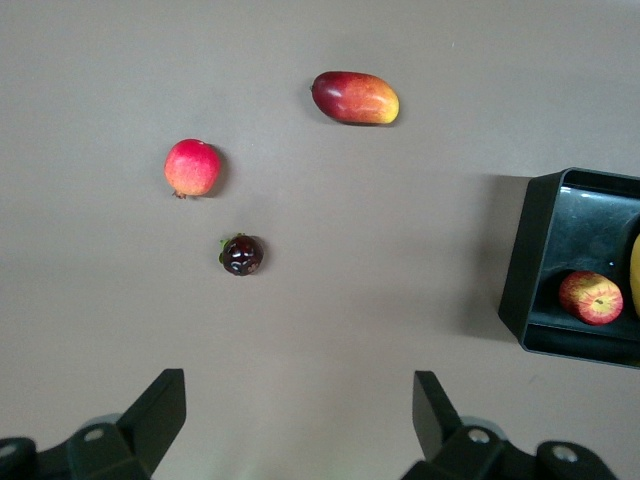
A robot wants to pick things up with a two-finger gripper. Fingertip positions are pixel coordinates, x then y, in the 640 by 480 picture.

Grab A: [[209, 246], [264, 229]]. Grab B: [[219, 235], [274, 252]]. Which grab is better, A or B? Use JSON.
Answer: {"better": "B", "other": "slips"}

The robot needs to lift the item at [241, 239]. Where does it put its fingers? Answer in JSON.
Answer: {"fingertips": [[228, 232], [259, 274]]}

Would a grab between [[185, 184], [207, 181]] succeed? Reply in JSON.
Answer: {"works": false, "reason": "too_narrow"}

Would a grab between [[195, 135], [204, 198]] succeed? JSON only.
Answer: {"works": true}

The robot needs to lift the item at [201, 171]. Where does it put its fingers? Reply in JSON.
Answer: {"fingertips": [[192, 199], [196, 135]]}

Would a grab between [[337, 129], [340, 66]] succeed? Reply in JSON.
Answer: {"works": true}

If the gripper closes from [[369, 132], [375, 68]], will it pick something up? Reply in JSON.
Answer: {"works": true}

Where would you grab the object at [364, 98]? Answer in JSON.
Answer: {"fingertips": [[352, 129], [357, 68]]}

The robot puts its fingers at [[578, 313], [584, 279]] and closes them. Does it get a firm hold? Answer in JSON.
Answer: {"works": false, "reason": "too_narrow"}

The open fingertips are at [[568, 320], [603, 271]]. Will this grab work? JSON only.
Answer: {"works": true}

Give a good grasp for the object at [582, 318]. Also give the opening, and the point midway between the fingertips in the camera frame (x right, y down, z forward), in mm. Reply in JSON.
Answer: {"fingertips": [[570, 323], [602, 268]], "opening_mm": 90, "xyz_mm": [378, 75, 552]}

